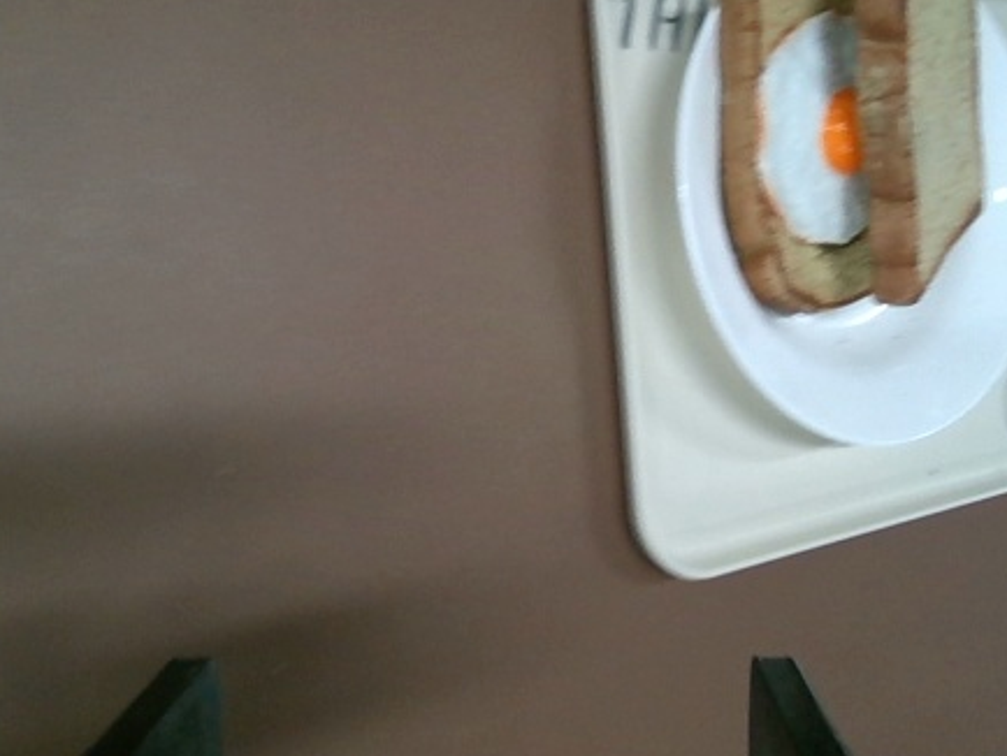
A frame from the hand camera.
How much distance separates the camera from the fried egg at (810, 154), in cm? It's 35.1 cm away.
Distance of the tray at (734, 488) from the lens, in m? That's 0.387 m.
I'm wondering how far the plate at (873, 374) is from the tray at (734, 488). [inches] roughly 3.7 in
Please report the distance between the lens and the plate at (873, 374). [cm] Roughly 42.2 cm from the viewpoint.
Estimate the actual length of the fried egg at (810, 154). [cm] 8.6 cm, roughly.
